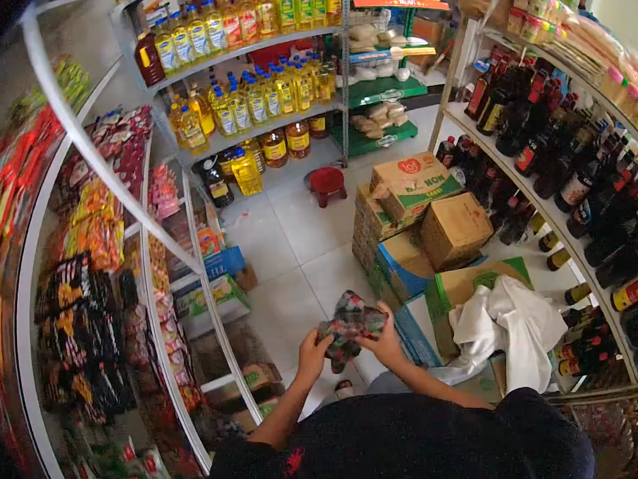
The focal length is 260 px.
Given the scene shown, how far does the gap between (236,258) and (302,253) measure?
16.26 inches

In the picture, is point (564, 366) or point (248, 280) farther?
point (248, 280)

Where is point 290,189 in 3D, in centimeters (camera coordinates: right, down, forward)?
(-19.6, -33.5, 175.9)

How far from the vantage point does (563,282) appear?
0.779m

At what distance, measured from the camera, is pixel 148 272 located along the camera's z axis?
0.592 metres

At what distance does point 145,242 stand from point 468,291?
3.138 feet

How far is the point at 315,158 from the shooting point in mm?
1743

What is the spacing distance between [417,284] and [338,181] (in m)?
1.002

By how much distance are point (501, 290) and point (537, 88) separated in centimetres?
64.9

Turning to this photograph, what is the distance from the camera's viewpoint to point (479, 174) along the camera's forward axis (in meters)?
0.922

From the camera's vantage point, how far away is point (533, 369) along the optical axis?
0.432 m

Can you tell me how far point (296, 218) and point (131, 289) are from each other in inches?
42.78

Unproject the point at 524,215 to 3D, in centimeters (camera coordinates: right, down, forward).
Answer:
(89.3, -11.3, 89.1)

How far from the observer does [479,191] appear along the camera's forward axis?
0.917 metres

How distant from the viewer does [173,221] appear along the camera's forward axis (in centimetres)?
140.4

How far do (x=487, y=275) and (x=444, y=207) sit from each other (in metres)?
0.267

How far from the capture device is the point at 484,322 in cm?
52.8

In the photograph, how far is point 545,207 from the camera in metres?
0.565

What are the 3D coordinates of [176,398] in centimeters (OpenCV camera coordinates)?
(-32.5, 33.8, 43.4)
